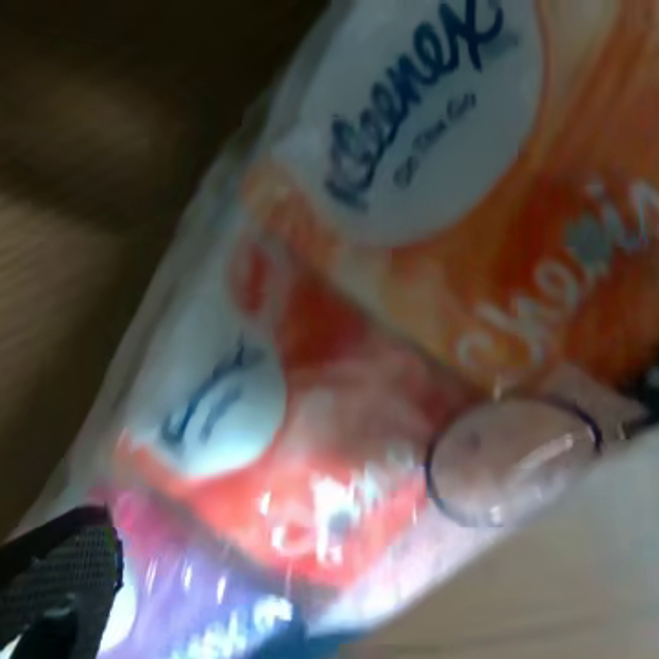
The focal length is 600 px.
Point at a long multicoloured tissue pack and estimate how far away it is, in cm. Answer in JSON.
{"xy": [517, 226], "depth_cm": 7.3}
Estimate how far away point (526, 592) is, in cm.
19.4
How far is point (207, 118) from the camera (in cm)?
12.1
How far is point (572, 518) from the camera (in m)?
0.175
